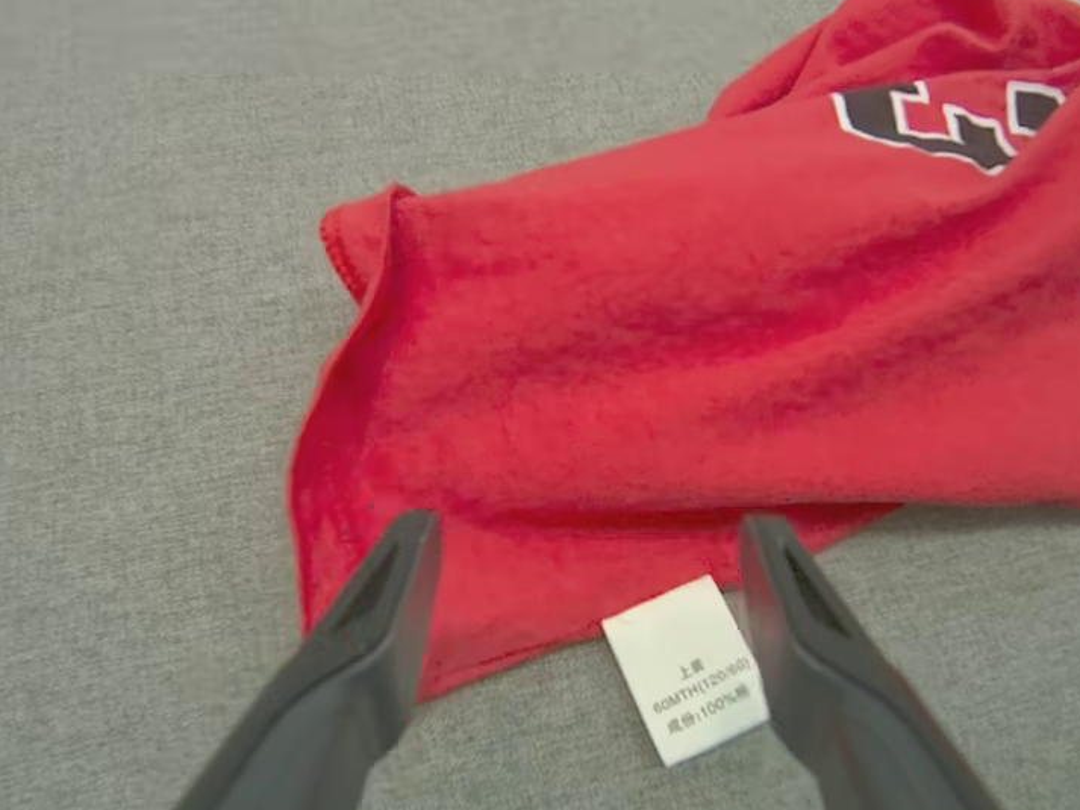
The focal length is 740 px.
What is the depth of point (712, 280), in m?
0.157
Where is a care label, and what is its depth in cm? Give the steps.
Location: (683, 688)
Opposite edges: (657, 597), (722, 744)
Size in pixels = √((722 - 657)² + (744 - 597)²) = 161 px
Actual size ≈ 3.2 cm
Depth = focal length × actual size / size in pixels = 740 × 3.2 / 161 = 14.7 cm
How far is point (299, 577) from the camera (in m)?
0.152
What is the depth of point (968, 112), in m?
0.197
